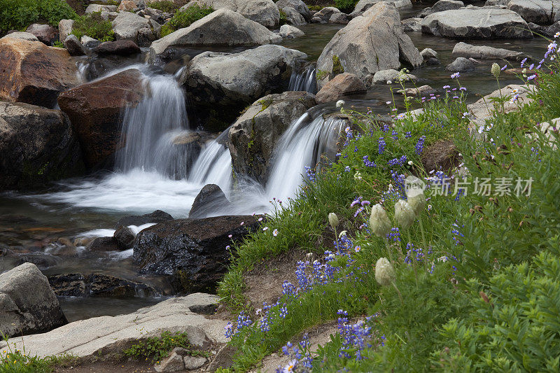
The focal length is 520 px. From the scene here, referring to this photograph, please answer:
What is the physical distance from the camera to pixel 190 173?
12.0 m

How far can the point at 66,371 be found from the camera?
14.1 feet

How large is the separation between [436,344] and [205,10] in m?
20.9

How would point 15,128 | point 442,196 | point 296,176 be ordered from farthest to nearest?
point 15,128, point 296,176, point 442,196

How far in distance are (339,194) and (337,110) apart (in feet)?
13.1

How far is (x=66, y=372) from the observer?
4.28 metres

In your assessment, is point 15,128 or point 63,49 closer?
point 15,128

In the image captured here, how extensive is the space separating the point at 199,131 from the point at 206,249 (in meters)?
6.47

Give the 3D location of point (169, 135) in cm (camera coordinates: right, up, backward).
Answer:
(-278, 128, -1313)

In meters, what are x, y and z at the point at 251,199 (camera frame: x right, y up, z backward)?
(-0.52, -0.25, -9.66)

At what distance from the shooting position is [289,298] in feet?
13.0

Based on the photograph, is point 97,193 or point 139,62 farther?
point 139,62

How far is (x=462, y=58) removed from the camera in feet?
42.2

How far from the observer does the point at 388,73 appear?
1155cm

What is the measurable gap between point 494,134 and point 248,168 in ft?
21.1

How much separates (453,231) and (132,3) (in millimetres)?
25374

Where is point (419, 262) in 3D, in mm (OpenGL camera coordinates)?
(891, -487, -3342)

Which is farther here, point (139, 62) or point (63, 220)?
point (139, 62)

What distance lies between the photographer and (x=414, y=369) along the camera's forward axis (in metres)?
2.02

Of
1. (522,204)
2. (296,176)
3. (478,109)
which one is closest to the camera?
(522,204)

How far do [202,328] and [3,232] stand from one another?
618 centimetres

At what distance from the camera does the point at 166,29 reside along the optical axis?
1981 cm

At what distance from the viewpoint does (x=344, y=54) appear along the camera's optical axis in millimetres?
12469
